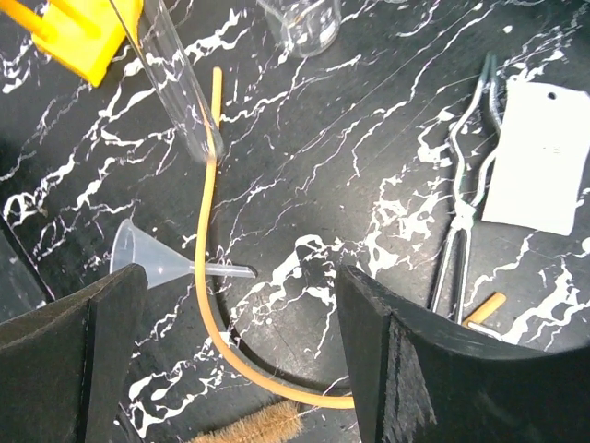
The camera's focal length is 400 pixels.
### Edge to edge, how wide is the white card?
about 5.8 centimeters

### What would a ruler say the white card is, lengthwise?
about 9.5 centimeters

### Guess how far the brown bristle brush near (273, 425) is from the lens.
about 28.5 centimeters

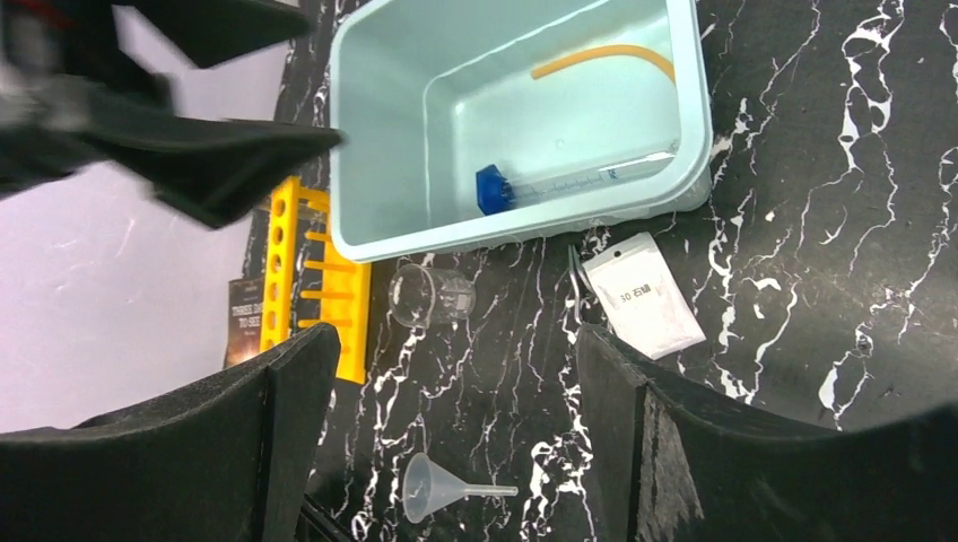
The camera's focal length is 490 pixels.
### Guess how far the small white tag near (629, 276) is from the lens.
about 38.9 centimeters

